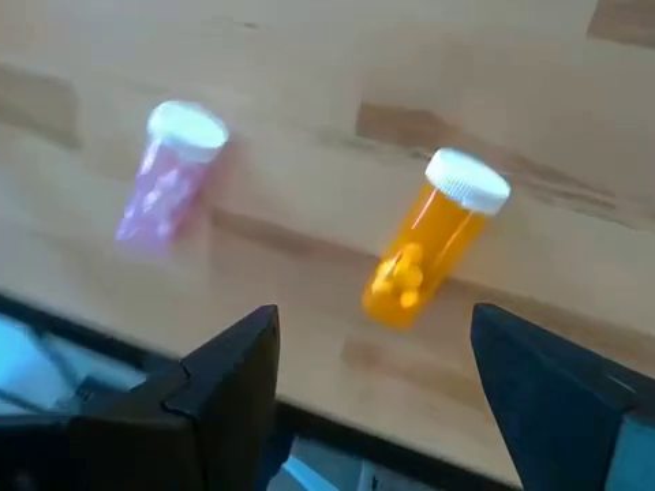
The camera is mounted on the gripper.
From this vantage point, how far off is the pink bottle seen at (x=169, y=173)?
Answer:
0.182 m
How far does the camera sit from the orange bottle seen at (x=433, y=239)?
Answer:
0.142 m
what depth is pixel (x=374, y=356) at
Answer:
0.195 m
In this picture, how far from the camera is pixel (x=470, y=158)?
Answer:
0.148 m
